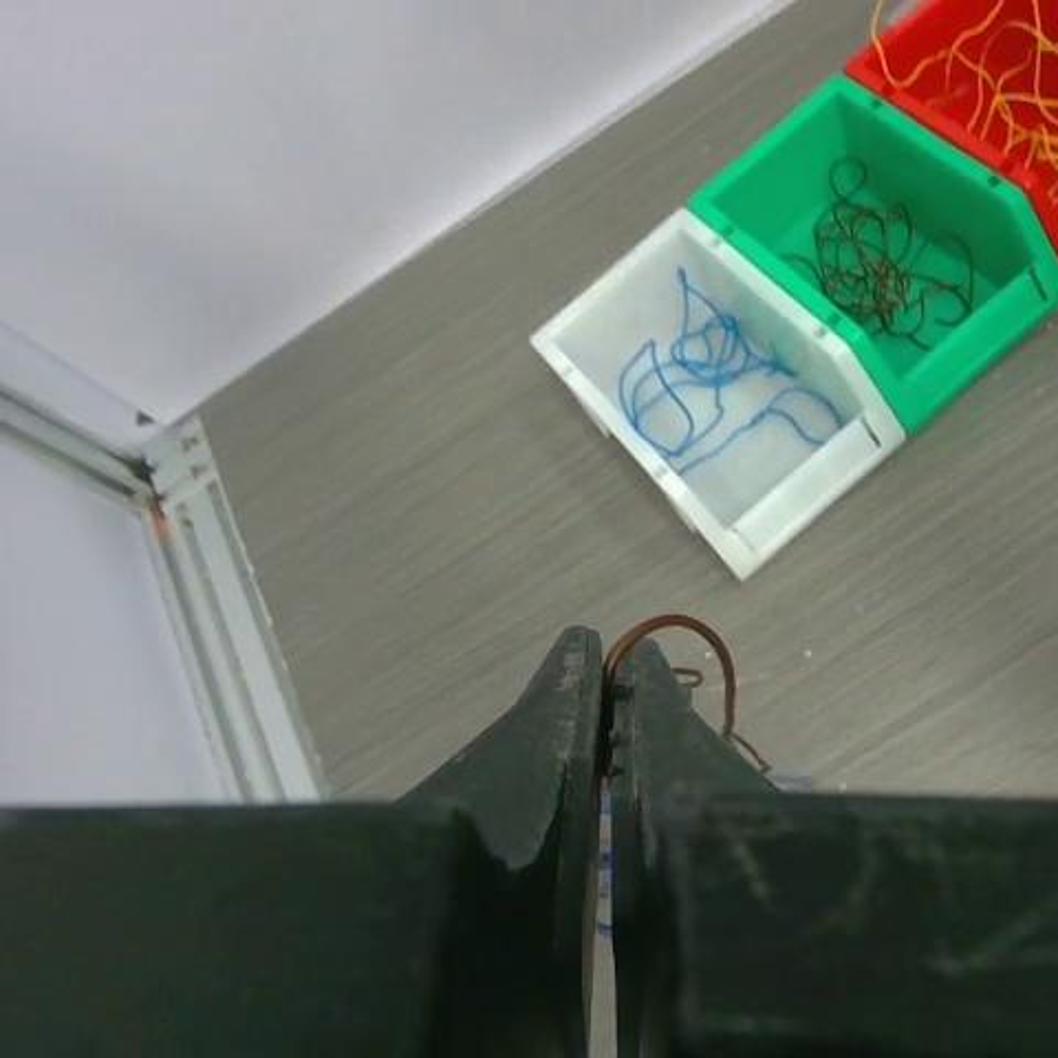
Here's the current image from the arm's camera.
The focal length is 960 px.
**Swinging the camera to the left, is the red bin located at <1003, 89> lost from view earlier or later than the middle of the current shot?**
earlier

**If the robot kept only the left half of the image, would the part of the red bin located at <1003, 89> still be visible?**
no

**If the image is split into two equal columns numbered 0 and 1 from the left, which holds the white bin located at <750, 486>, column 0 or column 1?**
column 1

